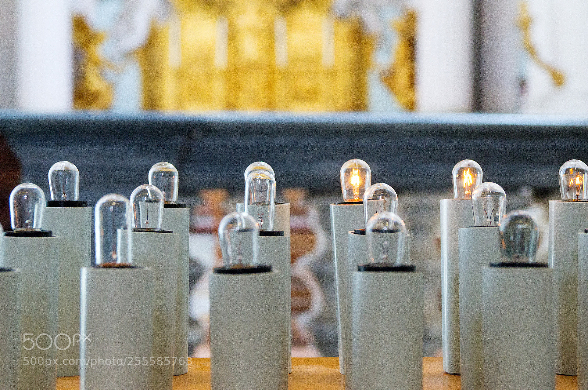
Held next to each other, which is bigger, the electric candle tube at <449, 255> or the bulb glass dome at <113, 229>?
1) the bulb glass dome 2) the electric candle tube
Answer: 2)
Looking at this photo, what's the depth of the bulb glass dome at <113, 229>?
1) 121.8 centimetres 2) 26.0 centimetres 3) 56.3 centimetres
Answer: 3)
distance from camera to the electric candle tube at <449, 255>?
1) 41.3 centimetres 2) 66.1 centimetres 3) 105.5 centimetres
Answer: 2)
What distance separates the bulb glass dome at <113, 229> from the electric candle tube at <449, 255>?
1) 9.6 centimetres 2) 22.1 centimetres 3) 14.6 centimetres
Answer: 2)
How wide is the bulb glass dome at <113, 229> from the gripper's point of view in cm?
Answer: 1.8 centimetres
